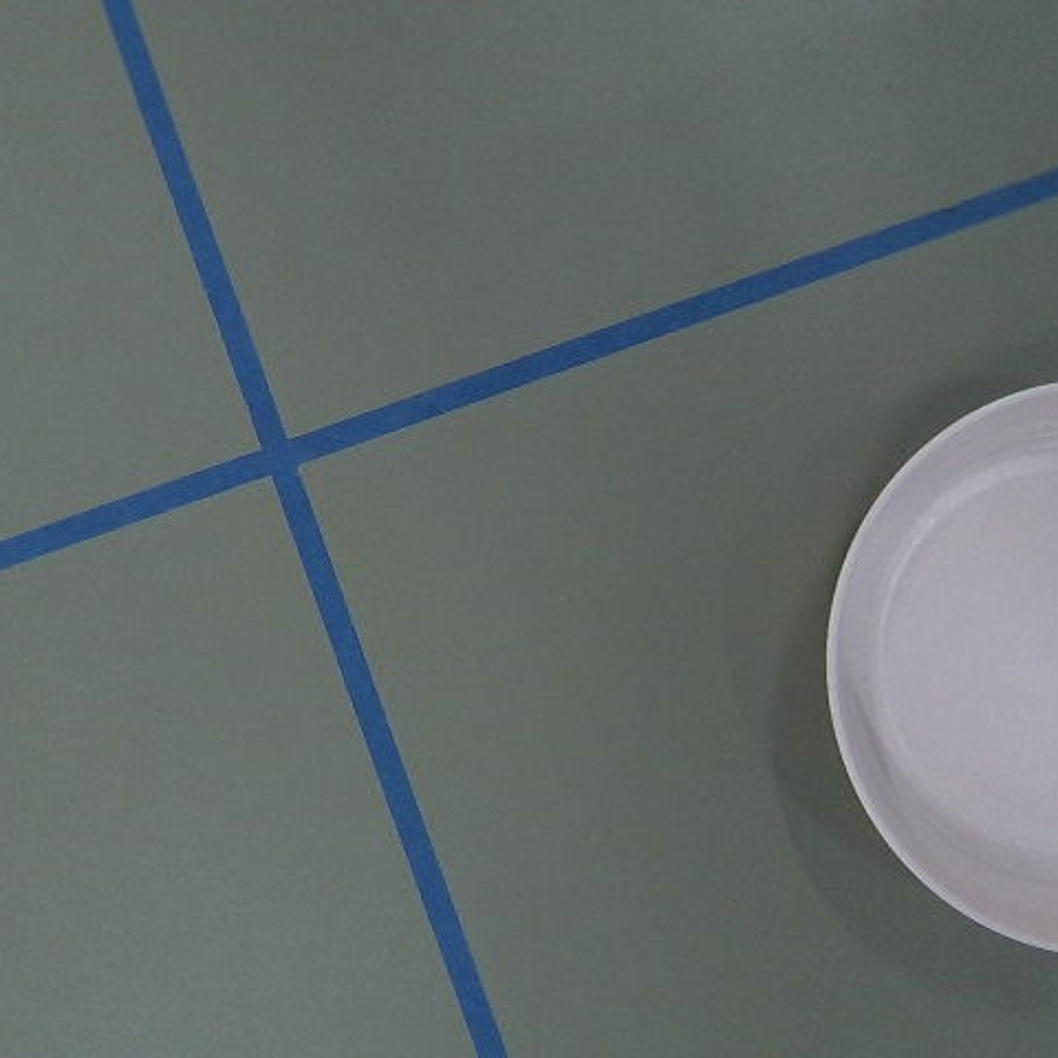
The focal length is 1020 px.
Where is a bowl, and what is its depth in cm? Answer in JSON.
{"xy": [1019, 651], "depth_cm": 38.1}
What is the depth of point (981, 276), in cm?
39.0
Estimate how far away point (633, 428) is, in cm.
38.5
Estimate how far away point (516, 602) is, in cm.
38.3
